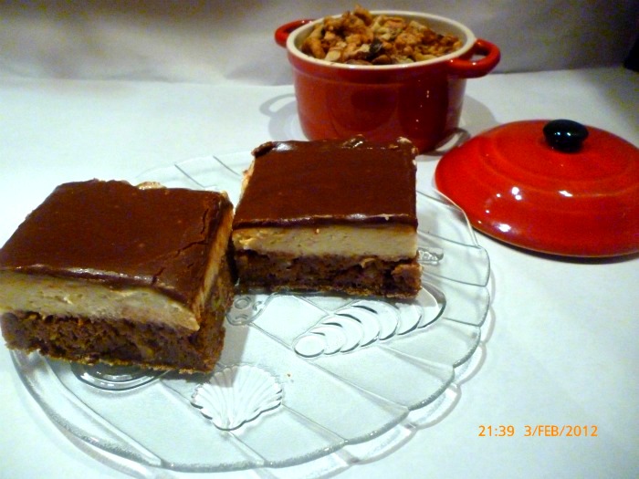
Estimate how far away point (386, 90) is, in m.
0.27
